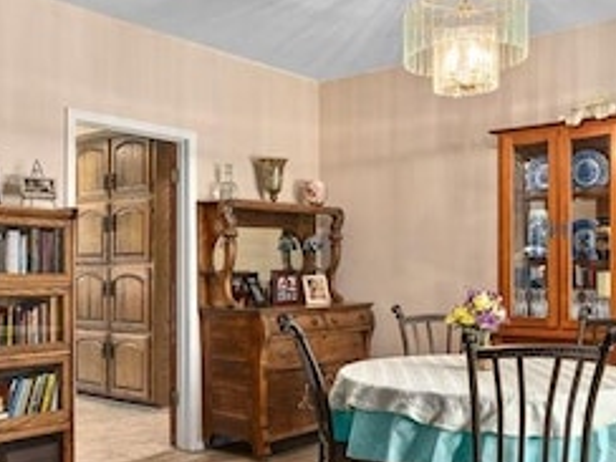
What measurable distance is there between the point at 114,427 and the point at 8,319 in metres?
2.18

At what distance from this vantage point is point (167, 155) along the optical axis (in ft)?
20.5

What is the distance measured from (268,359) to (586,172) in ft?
7.11

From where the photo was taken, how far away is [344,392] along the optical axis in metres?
2.84

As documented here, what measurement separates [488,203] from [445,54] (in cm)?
213

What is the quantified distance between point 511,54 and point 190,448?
3.19 meters

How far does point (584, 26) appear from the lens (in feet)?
15.4

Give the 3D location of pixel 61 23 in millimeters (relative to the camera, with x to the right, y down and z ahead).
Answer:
(-1339, -1121, 4473)

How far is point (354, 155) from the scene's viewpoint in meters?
5.80

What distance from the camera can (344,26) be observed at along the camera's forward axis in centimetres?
475

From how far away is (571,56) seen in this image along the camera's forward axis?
4.75 m

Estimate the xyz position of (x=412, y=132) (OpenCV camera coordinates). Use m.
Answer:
(0.75, -0.68, 5.48)

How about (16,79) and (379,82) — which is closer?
(16,79)

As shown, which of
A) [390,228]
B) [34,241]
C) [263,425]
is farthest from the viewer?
[390,228]

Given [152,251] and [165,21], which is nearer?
[165,21]

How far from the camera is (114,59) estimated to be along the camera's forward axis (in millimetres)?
4723

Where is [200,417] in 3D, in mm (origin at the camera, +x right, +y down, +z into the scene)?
(-686, 1227, 5013)

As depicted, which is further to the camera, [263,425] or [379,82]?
[379,82]

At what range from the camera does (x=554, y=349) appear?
2276 millimetres

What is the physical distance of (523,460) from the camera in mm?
2414

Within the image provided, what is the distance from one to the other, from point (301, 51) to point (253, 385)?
222 centimetres

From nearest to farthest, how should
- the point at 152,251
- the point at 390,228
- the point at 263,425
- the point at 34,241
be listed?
the point at 34,241 → the point at 263,425 → the point at 390,228 → the point at 152,251

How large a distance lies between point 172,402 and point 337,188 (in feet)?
6.55
